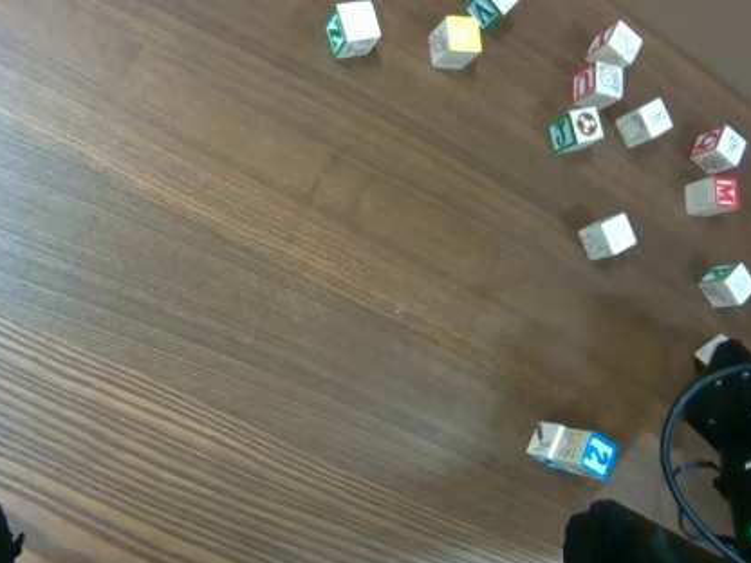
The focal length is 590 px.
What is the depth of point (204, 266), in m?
0.435
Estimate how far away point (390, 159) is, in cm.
48.6
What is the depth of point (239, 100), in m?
0.453
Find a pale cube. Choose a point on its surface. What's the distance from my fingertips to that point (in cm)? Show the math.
Where the fingertips would meet: at (292, 533), depth ≈ 9.5 cm
Pale cube: at (352, 27), depth ≈ 45.3 cm
Ahead = object depth − fingertip depth = 45.3 − 9.5 = 35.8 cm
Right of the fingertips ≈ 4.3 cm
Down from the fingertips ≈ -26.6 cm
Straight-line distance = √(ahead² + right² + down²) = √(35.8² + 4.3² + (-26.6)²) = 44.8 cm
